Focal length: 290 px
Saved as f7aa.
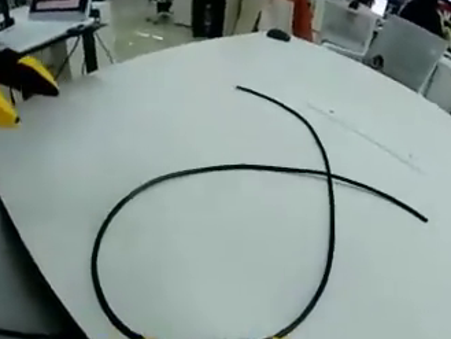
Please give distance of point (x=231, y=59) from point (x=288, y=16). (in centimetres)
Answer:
Roughly 164cm.
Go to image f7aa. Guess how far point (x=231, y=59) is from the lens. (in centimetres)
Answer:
Roughly 77cm.
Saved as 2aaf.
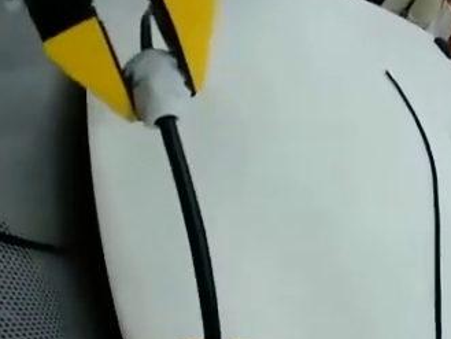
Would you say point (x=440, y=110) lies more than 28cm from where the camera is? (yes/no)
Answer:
Yes.
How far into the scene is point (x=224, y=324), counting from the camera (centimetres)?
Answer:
Roughly 17cm.
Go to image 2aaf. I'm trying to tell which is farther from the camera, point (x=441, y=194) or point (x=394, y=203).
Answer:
Point (x=441, y=194).
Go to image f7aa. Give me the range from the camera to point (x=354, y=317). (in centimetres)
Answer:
Roughly 25cm.
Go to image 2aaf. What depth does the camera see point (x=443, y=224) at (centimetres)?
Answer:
Roughly 29cm.
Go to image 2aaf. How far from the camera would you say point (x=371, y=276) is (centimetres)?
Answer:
Roughly 22cm.
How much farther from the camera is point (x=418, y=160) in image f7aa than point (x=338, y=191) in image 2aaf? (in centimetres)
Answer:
26cm.
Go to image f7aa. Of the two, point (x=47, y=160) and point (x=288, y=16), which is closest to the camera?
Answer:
Point (x=47, y=160).
